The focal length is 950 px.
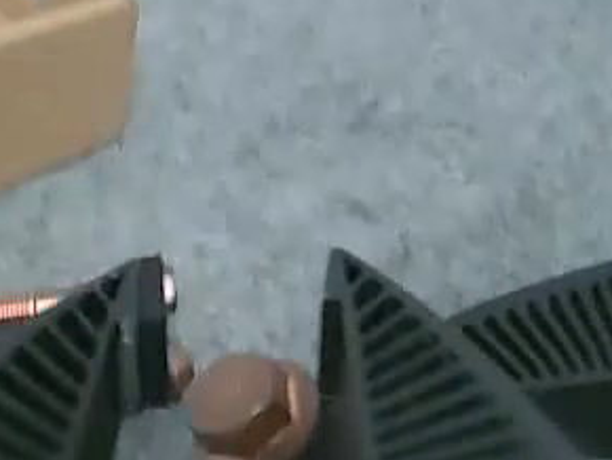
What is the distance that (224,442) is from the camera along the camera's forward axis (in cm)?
14.3

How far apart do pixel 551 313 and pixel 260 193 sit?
0.217 m

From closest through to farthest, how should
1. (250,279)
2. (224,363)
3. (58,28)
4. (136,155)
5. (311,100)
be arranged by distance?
(224,363), (58,28), (250,279), (136,155), (311,100)

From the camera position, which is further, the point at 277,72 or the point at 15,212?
the point at 277,72

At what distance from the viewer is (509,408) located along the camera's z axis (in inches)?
4.11

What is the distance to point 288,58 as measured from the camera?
43.3cm

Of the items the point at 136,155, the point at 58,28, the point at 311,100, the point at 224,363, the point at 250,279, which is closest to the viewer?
the point at 224,363

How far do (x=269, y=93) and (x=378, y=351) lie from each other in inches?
12.12

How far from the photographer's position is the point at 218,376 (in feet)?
0.494

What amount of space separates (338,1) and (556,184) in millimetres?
145

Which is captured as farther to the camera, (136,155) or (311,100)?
(311,100)

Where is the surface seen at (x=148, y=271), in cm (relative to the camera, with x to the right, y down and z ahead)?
(-1.9, 0.5, 11.8)

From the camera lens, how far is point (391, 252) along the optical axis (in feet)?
1.186

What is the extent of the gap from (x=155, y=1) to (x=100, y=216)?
0.144 metres

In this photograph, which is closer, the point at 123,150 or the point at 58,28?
the point at 58,28

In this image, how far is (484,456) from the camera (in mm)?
99

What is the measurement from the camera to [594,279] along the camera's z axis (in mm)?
158

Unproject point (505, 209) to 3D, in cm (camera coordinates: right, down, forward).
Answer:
(7.9, -0.8, 38.9)

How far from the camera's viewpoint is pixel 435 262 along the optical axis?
362 millimetres

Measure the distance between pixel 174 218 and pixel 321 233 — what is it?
0.183ft

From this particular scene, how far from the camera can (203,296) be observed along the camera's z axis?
1.081 feet

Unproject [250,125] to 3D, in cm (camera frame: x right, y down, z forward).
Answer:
(-2.3, -4.3, 39.5)

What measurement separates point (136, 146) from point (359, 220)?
93 millimetres
